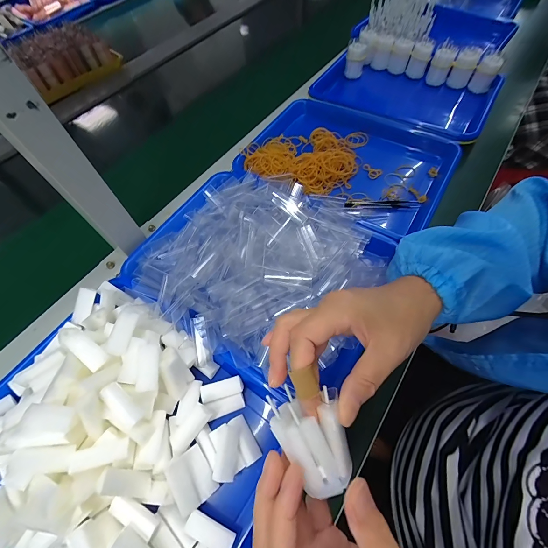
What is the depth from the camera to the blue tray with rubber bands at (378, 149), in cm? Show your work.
Edges: (285, 108), (441, 199)
Actual size across the view ~ 33.0 cm
Size in pixels = sqrt((441 - 285)**2 + (199 - 108)**2) = 181 px
Focal length ~ 280 px
Distance from the camera = focal length * actual size / size in pixels = 280 * 33.0 / 181 = 51.0 cm
